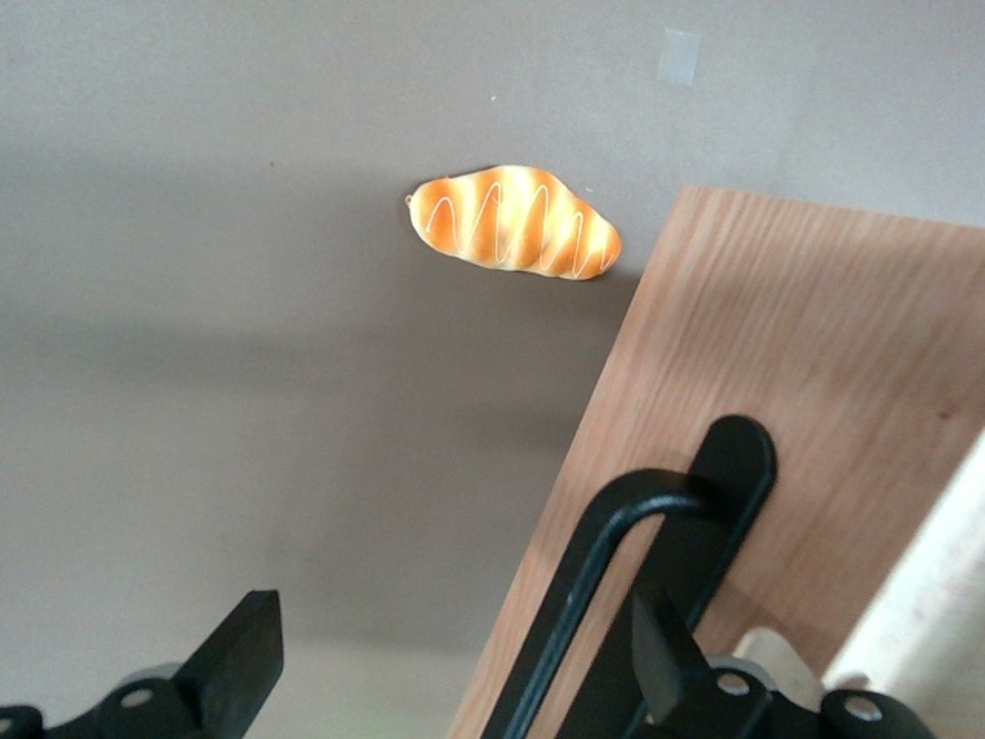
How far are the fingers' ends from the black bar handle @ (647, 570)?
The straight-line distance between the gripper tips and the black bar handle @ (647, 570) is 0.057 m.
